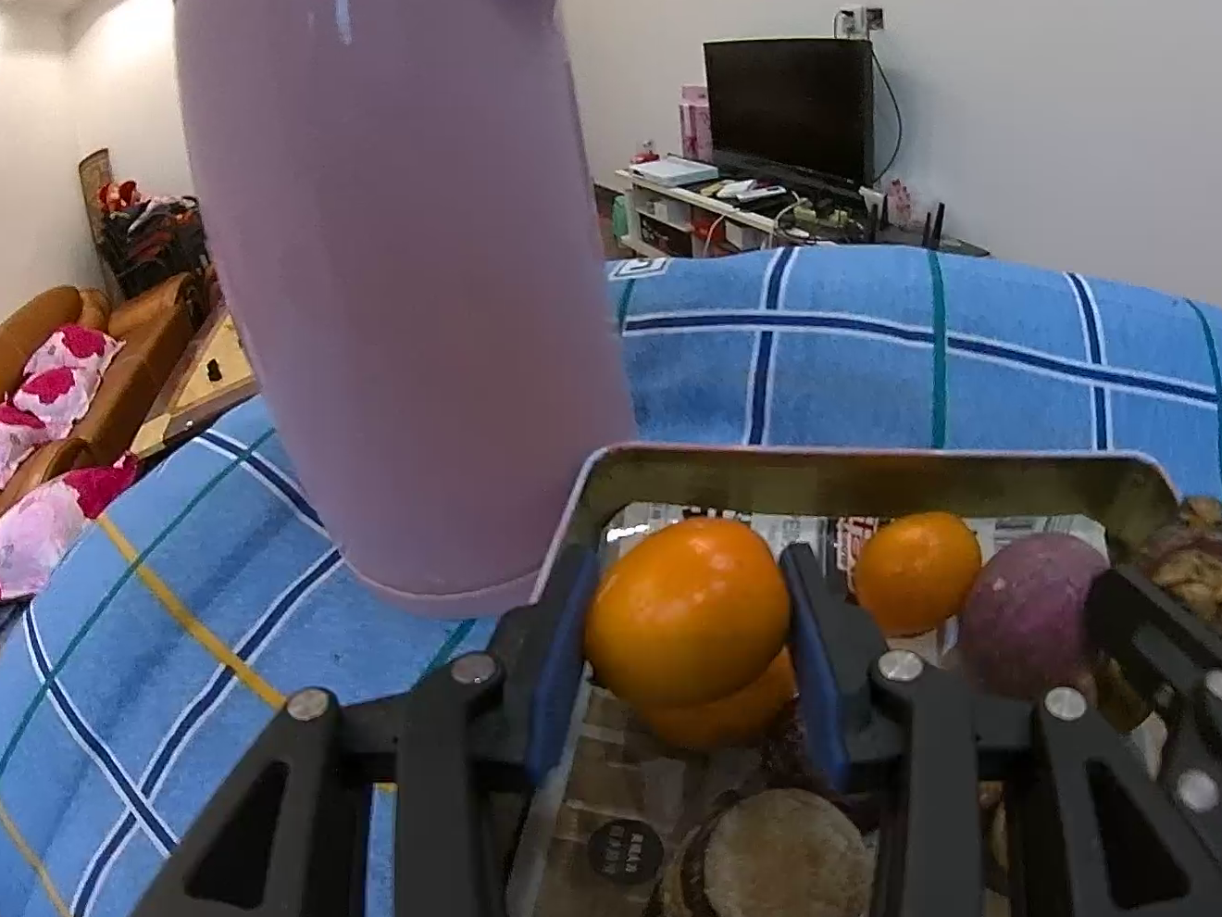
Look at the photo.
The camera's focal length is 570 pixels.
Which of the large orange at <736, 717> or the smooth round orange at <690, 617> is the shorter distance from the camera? the smooth round orange
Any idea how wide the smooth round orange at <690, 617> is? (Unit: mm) 38 mm
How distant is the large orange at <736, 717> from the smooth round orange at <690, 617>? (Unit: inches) 2 in
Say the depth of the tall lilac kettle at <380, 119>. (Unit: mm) 100 mm
